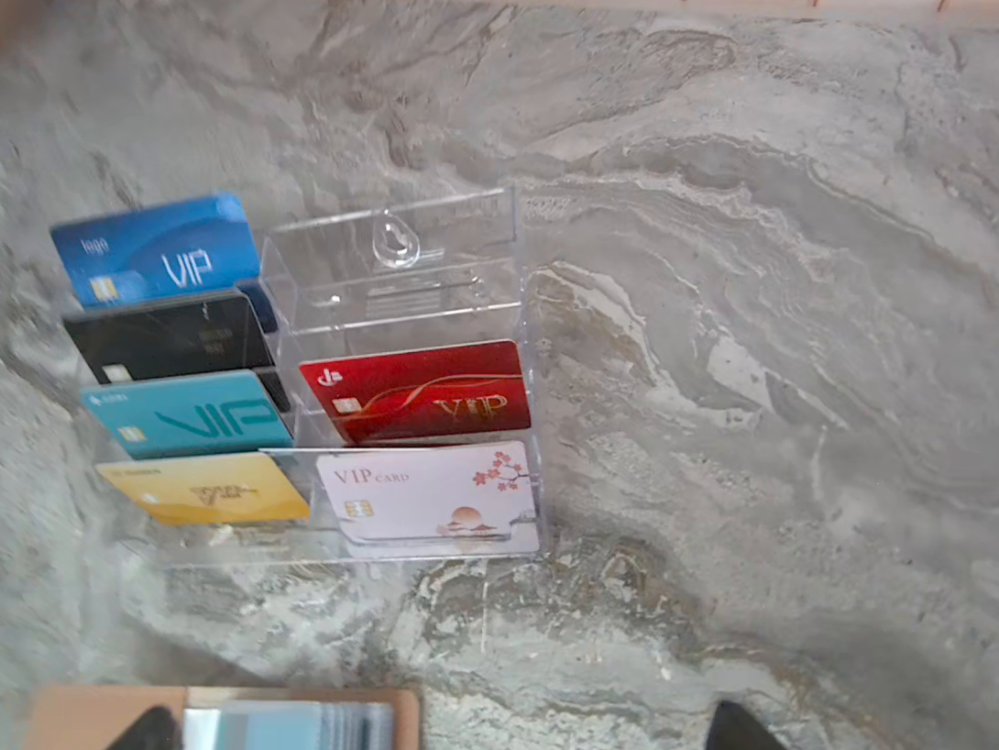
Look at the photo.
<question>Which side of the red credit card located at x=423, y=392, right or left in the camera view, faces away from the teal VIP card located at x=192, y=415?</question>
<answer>right</answer>
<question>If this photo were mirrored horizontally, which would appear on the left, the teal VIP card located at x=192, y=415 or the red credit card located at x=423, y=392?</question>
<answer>the red credit card</answer>
